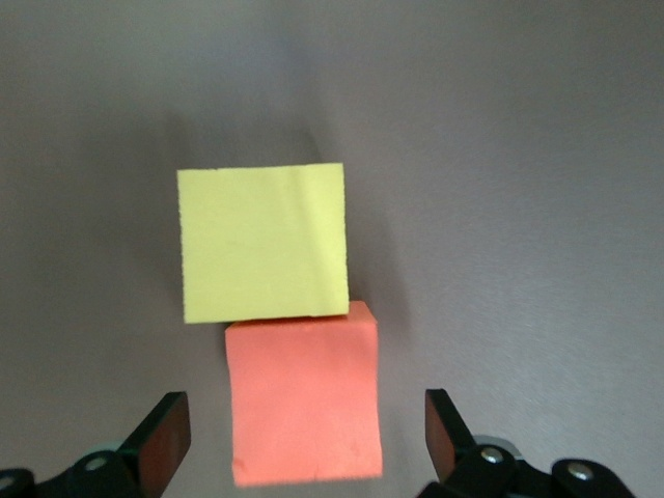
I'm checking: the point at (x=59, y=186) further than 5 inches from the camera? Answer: yes
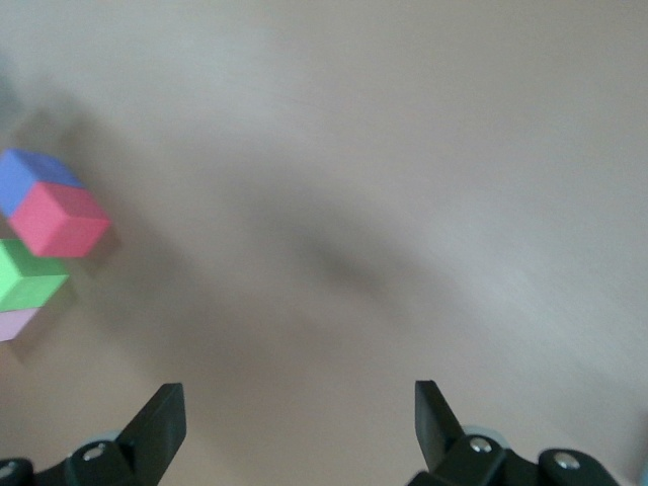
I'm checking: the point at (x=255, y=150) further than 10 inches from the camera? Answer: yes
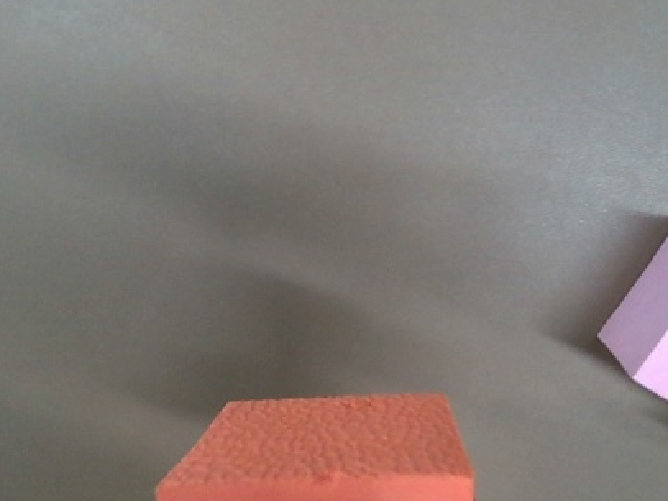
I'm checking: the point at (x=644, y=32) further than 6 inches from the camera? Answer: yes
